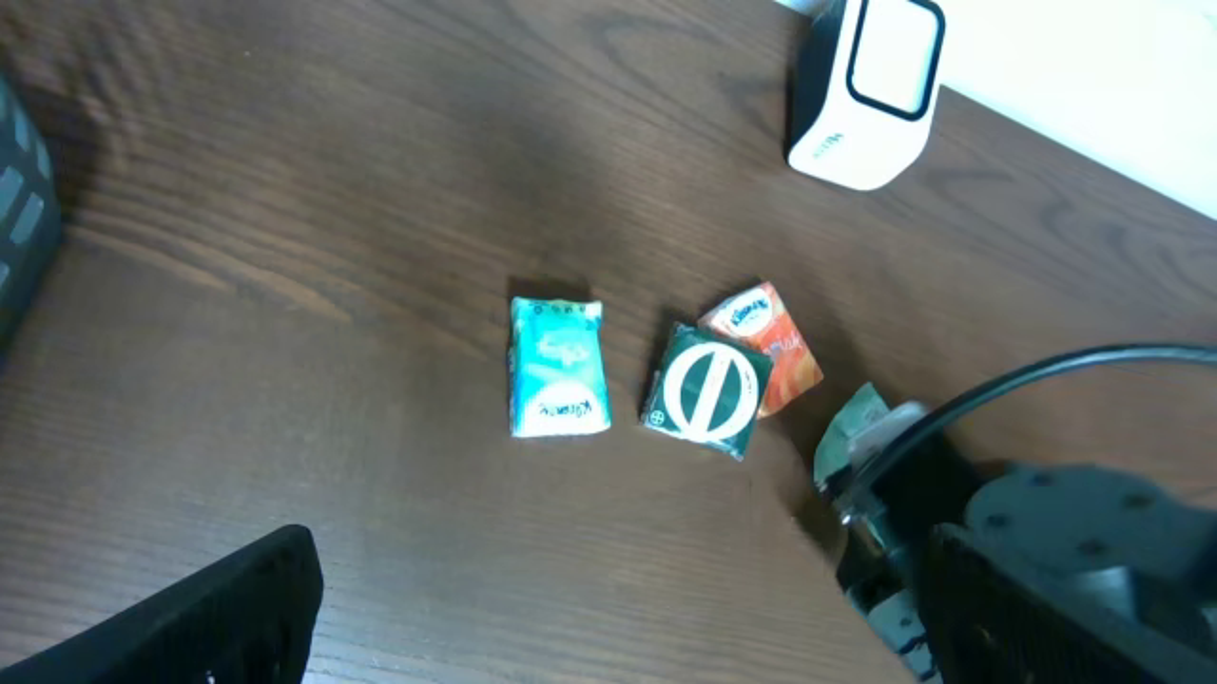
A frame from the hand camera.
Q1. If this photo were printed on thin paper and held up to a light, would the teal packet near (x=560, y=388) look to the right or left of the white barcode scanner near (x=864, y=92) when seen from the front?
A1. left

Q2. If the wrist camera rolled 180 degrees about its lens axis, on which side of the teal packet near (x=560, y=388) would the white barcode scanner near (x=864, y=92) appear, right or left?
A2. left

